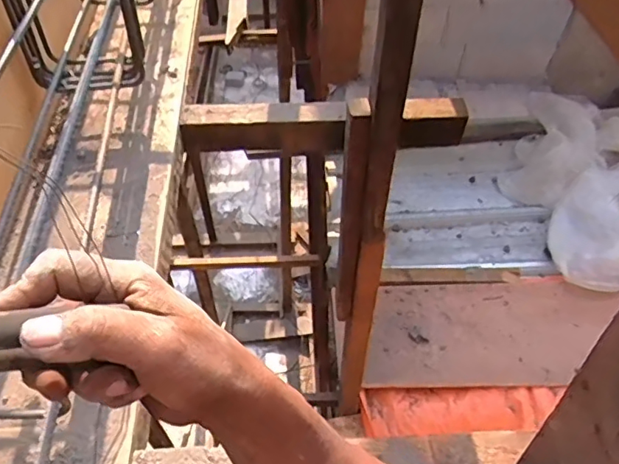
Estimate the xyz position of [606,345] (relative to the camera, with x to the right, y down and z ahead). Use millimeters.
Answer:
(158, 61, 298)

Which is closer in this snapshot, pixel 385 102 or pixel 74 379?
pixel 74 379

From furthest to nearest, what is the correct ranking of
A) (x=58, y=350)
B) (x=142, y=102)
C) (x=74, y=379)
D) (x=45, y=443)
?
(x=142, y=102) → (x=45, y=443) → (x=74, y=379) → (x=58, y=350)

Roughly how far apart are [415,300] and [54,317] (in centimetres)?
165.6

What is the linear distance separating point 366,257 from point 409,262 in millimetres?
1004

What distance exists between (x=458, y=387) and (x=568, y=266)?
1.697 feet

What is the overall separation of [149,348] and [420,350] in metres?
1.547

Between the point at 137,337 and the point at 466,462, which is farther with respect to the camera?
the point at 466,462

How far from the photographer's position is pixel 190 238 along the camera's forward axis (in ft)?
9.068

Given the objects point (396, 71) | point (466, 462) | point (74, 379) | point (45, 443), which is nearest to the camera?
point (74, 379)

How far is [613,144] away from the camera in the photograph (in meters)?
2.157

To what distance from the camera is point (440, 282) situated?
187.5 centimetres

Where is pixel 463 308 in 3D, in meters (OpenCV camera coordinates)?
(0.497, 0.253, 1.779)

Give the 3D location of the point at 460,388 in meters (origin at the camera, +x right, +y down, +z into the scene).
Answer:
(0.451, 0.474, 1.639)

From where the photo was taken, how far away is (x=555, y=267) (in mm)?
1868

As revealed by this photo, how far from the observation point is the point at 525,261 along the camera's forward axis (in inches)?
76.52

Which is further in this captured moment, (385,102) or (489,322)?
(489,322)

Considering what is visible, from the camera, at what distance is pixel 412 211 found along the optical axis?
2.110 metres

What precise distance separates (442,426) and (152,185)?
3.893 feet

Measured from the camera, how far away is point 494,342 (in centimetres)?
168.5

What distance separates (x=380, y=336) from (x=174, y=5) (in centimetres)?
114.0

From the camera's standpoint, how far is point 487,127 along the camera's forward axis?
2.298 m

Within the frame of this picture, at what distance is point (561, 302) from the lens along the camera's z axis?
173.7cm
